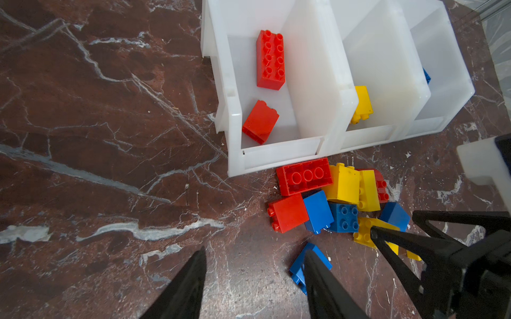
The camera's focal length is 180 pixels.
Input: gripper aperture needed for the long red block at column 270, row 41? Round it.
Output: Around 3 cm across.
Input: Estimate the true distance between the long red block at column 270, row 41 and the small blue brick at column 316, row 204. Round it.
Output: They're about 20 cm apart.
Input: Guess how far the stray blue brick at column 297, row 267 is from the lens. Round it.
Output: I'd say 20 cm.
